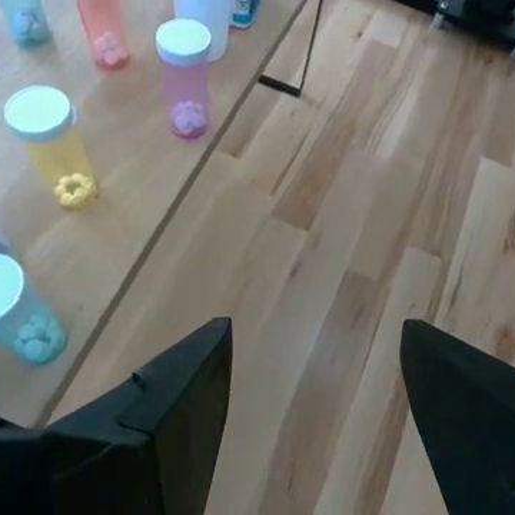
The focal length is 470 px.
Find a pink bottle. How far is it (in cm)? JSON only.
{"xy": [183, 35], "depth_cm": 22.5}
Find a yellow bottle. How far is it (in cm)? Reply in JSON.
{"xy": [40, 116], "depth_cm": 19.2}
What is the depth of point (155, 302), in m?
0.38
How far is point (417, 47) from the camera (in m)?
0.56
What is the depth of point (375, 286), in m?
0.41
